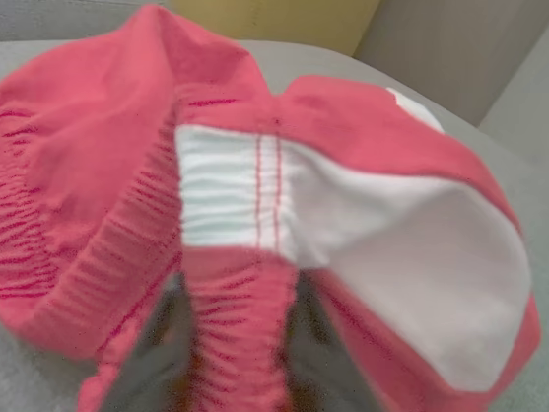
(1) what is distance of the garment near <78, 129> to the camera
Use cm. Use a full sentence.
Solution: From the lens, the garment near <78, 129> is about 12.3 cm away.
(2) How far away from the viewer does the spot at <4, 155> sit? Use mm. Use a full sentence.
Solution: The spot at <4, 155> sits 128 mm from the camera.
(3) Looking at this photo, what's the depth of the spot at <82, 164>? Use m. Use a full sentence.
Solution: The distance between the lens and the spot at <82, 164> is 0.119 m.
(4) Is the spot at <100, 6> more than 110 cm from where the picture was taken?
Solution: No
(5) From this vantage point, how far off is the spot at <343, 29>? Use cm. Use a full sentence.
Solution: The range from the camera to the spot at <343, 29> is 78.5 cm.
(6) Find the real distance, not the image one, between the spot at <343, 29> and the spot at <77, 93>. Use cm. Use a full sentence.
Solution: Between the spot at <343, 29> and the spot at <77, 93>, the distance is 70.7 cm.
